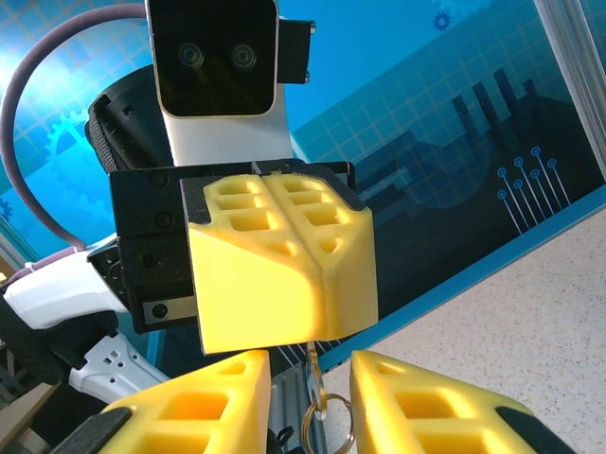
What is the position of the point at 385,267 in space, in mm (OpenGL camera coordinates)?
(164, -73, -747)

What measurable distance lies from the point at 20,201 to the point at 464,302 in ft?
2.61

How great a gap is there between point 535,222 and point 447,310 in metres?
0.28

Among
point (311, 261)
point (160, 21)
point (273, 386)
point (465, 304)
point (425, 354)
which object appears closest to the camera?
point (311, 261)

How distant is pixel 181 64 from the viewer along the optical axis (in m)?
0.13

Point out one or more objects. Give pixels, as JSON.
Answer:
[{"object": "key", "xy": [312, 361]}, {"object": "split ring", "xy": [329, 420]}]

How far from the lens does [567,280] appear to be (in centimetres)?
56.1

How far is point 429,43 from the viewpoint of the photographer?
0.65 metres

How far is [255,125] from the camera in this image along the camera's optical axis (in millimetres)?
146

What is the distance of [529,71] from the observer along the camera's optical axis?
0.67 m

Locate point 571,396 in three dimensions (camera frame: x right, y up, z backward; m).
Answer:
(0.302, -0.188, -0.415)

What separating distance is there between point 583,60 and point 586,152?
0.17 meters

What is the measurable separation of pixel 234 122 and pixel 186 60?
2.7 cm

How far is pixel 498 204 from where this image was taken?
2.386 ft

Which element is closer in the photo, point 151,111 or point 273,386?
point 151,111

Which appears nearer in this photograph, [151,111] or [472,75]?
[151,111]

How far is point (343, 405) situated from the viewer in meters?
0.60

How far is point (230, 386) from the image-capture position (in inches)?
2.82
